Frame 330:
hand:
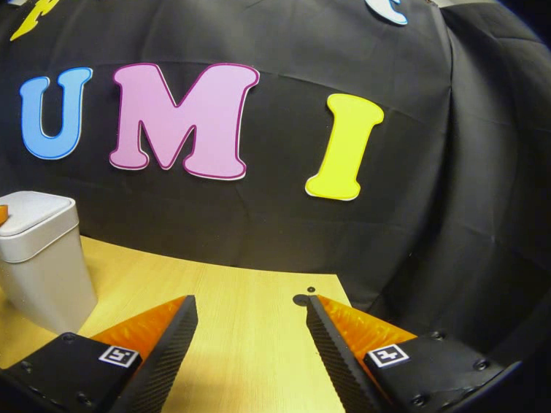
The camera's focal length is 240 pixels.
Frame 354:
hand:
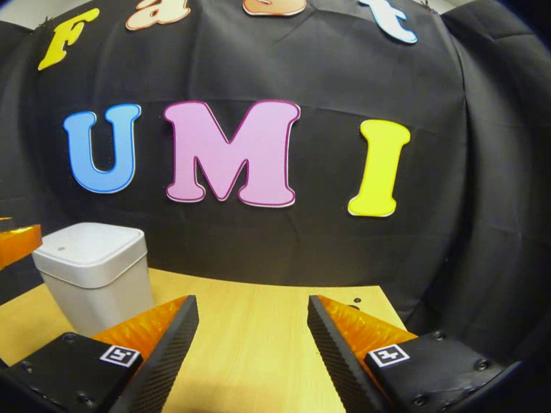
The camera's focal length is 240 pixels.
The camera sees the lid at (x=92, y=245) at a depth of 0.301 m.
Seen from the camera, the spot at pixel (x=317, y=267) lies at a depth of 0.691 m.
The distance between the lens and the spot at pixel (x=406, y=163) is 0.595 m.
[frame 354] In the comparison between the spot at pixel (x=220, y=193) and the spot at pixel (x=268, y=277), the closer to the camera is the spot at pixel (x=220, y=193).
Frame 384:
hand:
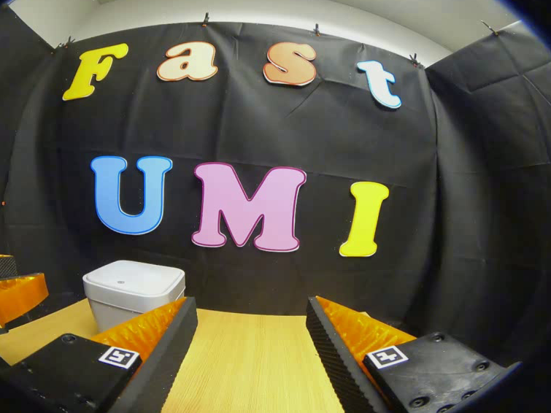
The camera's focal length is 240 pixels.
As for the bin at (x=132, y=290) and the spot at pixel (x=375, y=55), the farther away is the spot at pixel (x=375, y=55).
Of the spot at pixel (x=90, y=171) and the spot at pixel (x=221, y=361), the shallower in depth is the spot at pixel (x=221, y=361).
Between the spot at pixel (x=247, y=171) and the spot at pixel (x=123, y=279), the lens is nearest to the spot at pixel (x=123, y=279).
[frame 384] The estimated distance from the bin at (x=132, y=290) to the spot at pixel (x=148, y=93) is 0.734 m.
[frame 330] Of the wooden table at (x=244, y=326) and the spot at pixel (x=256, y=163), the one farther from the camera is the spot at pixel (x=256, y=163).
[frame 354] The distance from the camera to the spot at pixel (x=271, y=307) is 0.602 m.
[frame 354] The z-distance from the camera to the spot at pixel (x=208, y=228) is 0.641 m.
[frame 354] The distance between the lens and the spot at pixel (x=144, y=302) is 0.394 m.
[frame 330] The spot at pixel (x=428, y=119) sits 0.551 m from the camera.
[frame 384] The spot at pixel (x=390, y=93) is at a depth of 0.802 m.
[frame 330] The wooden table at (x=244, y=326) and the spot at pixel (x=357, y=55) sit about 0.794 m from each other.
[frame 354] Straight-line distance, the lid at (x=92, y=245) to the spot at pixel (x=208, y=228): 0.361 m.
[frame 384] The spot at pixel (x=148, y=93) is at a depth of 0.643 m.
